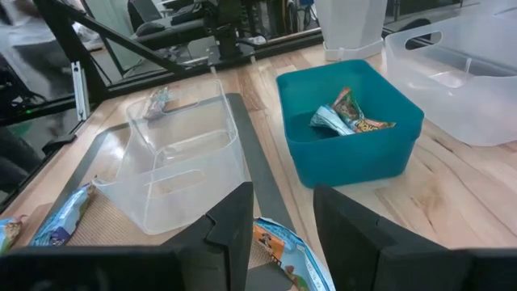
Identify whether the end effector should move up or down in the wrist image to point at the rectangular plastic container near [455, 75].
up
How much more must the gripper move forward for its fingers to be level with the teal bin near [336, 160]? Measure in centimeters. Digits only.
13.5
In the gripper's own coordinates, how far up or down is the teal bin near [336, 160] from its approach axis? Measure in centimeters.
down by 4.5
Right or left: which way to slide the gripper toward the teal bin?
right
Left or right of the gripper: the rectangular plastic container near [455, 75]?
right
